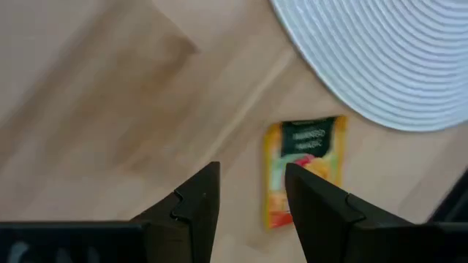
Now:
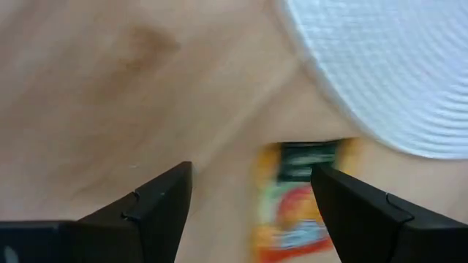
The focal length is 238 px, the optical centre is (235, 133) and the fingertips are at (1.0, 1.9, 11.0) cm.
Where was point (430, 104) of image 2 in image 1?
[401, 85]
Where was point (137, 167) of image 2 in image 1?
[170, 148]
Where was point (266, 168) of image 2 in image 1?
[271, 144]
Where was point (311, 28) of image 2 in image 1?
[299, 29]
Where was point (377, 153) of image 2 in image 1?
[363, 127]
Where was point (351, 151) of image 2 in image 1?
[341, 127]
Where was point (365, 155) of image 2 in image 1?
[352, 130]
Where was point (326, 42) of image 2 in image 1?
[311, 40]
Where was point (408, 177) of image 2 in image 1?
[389, 149]
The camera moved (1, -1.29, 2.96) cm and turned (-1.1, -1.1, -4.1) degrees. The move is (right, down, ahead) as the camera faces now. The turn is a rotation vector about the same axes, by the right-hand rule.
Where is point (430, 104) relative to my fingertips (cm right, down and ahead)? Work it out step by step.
Match in image 1: (401, 85)
Lens distortion: small
With the camera's turn undone = (401, 85) rotated by (1.1, 1.1, 4.1) degrees = (412, 92)
Disparity in x = 412 − 430 = -18 px
Pixels from centre = 412 − 235 = 177 px
Depth = (focal length × move right − pixels from centre × move ahead) / disparity = (238 × 1 − 177 × 2.96) / (-18) = (238 − 523.92) / (-18) = -285.92 / (-18) = 15.9 cm
Right of the camera ≈ 13.2 cm
Down from the camera ≈ -2.0 cm
Offset = (right, down, depth) − fingertips = (13.2, -2.0, 15.9) − (1.0, 1.9, 11.0) = (12.2, -3.9, 4.9) cm
Between the fingers? no
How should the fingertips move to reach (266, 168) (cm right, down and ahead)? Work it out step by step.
Match in image 1: (271, 144)
Lens distortion: small
With the camera's turn undone = (271, 144) rotated by (1.1, 1.1, 4.1) degrees = (275, 142)
Disparity in y = 142 − 168 = -26 px
Pixels from centre = 142 − 133 = 9 px
Depth = (focal length × move down − pixels from centre × move ahead) / disparity = (238 × (-1.29) − 9 × 2.96) / (-26) = (-307.02 − 26.64) / (-26) = -333.66 / (-26) = 12.8 cm
Right of the camera = (x − centre x) × depth / focal length = (266 − 235) × 12.8 / 238 = 1.7 cm
Down from the camera = (y − centre y) × depth / focal length = (168 − 133) × 12.8 / 238 = 1.9 cm
Offset = (right, down, depth) − fingertips = (1.7, 1.9, 12.8) − (1.0, 1.9, 11.0) = (0.7, 0.0, 1.8) cm
Between the fingers? no
